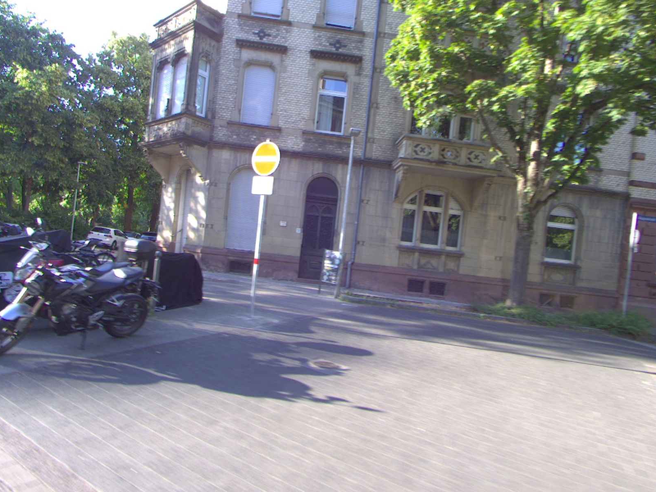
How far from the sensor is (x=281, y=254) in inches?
579

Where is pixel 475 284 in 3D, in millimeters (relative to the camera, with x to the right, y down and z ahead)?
(5469, 1382, 15077)

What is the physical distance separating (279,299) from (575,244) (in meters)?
12.3

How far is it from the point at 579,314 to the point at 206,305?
11013 mm

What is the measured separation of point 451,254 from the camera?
49.2 feet

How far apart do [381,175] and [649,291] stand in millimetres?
11165

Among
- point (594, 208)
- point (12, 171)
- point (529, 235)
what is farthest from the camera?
point (12, 171)

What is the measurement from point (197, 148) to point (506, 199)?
11475mm

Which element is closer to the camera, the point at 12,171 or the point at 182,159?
the point at 182,159

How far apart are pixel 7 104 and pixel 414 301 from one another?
26.3 metres

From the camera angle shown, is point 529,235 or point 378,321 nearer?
point 378,321

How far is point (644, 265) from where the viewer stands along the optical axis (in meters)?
15.6

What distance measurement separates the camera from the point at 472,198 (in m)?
15.1

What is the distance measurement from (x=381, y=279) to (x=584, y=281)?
788cm

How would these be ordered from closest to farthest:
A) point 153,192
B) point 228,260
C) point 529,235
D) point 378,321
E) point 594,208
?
point 378,321, point 529,235, point 228,260, point 594,208, point 153,192

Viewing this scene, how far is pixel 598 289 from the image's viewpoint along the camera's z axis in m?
15.6

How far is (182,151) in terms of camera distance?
1404 cm

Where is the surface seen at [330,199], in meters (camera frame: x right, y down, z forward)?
(0.09, -1.63, 15.03)

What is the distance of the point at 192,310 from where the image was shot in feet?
25.2

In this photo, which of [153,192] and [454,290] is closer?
[454,290]

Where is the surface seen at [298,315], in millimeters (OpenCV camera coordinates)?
(-617, 1375, 8264)

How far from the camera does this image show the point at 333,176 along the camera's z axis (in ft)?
48.8

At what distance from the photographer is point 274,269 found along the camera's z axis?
14.6 m
